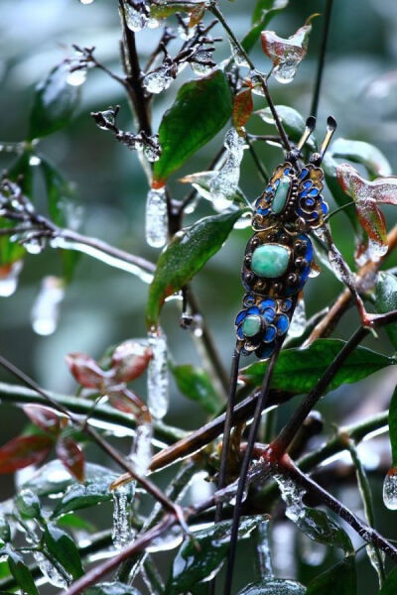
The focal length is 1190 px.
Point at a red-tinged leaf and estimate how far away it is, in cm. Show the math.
Pixel: (287, 51)
Endpoints: (274, 75), (311, 15)
Size in the image = √((311 - 274)² + (75 - 15)²) = 70 px
Physical size ≈ 2.2 cm
Distance from the camera = focal length · physical size / size in the image = 1190 · 2.2 / 70 = 37.4 cm
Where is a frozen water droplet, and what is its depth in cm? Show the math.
Pixel: (158, 375)
Endpoints: (158, 329), (158, 418)
Size in the image = 418 - 329 = 89 px
Physical size ≈ 3.3 cm
Distance from the camera = focal length · physical size / size in the image = 1190 · 3.3 / 89 = 44.1 cm
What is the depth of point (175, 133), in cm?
36.4
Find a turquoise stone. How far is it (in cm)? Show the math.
Pixel: (281, 194)
Endpoints: (276, 212), (287, 176)
Size in the image = √((287 - 276)² + (212 - 176)²) = 38 px
Physical size ≈ 1.1 cm
Distance from the camera = focal length · physical size / size in the image = 1190 · 1.1 / 38 = 34.4 cm
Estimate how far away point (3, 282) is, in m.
0.512
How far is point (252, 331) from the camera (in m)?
0.338
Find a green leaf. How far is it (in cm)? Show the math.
Pixel: (315, 365)
Endpoints: (239, 375), (392, 359)
Size in the image = √((392 - 239)² + (375 - 359)²) = 154 px
Physical size ≈ 4.8 cm
Distance from the camera = focal length · physical size / size in the image = 1190 · 4.8 / 154 = 37.1 cm
